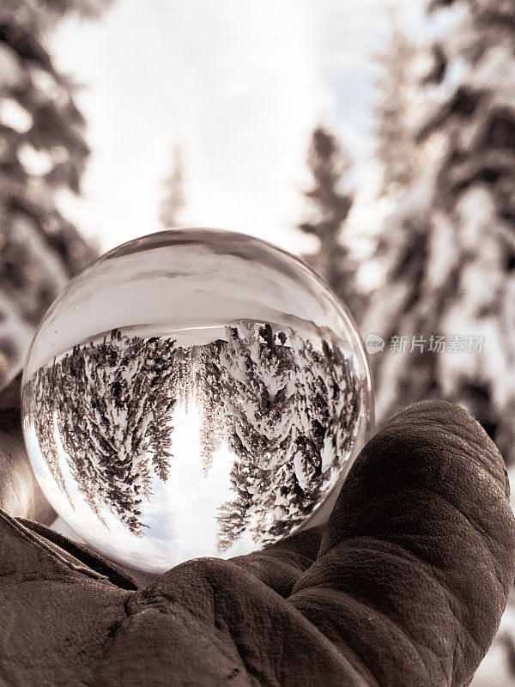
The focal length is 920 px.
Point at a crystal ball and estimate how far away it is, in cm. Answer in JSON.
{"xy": [195, 399], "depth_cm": 20.0}
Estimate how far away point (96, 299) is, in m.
0.22
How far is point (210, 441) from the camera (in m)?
0.20
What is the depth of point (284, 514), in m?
0.21
